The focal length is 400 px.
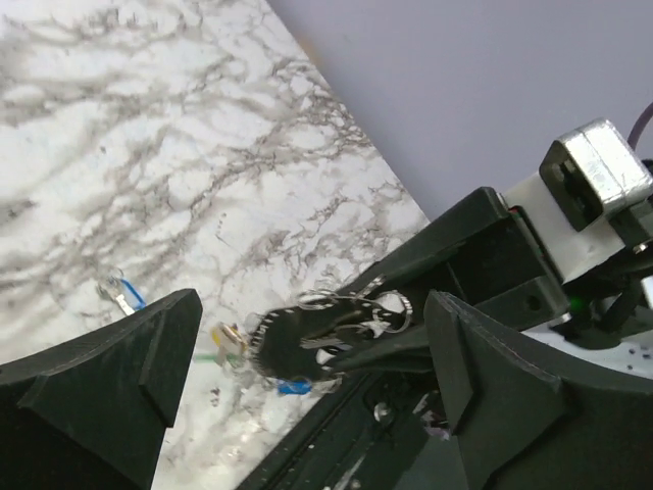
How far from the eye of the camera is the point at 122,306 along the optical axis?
1.436ft

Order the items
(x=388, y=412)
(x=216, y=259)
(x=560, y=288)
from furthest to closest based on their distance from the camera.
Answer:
(x=388, y=412) → (x=216, y=259) → (x=560, y=288)

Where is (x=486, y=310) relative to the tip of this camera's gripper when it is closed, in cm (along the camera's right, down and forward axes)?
(8.9, 1.3, 6.2)

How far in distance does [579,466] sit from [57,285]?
0.48 meters

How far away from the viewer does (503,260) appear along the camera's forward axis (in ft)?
0.73

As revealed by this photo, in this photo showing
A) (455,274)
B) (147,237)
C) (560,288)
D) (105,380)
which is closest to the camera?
(105,380)

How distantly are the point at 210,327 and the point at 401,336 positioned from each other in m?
0.32

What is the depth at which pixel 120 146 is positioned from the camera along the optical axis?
20.15 inches

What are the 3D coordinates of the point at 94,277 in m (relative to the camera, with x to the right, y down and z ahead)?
(-0.258, 0.030, 0.434)

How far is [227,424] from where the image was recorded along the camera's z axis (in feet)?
1.47

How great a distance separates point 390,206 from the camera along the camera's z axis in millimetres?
747

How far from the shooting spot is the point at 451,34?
0.64 metres

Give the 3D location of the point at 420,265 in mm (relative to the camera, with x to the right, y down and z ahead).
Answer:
(52, 9, 229)

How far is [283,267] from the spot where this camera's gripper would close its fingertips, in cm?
42.3

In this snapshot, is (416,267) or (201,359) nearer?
(416,267)

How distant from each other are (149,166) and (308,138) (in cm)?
28.4

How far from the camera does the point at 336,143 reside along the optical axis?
738mm

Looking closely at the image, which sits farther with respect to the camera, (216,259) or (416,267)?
(216,259)

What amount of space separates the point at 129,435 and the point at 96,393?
21mm

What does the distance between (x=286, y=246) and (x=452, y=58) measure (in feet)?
1.37

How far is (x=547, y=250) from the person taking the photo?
0.708 feet

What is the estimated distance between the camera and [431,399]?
611 millimetres

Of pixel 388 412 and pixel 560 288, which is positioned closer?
pixel 560 288

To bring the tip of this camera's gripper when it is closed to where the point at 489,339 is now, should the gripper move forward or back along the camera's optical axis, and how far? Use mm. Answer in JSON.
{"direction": "back", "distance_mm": 52}

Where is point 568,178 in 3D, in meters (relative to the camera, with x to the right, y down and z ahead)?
(0.117, -0.035, 0.194)

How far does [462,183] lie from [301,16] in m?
0.46

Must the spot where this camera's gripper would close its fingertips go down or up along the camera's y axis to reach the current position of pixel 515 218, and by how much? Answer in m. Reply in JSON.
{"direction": "up", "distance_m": 0.036}
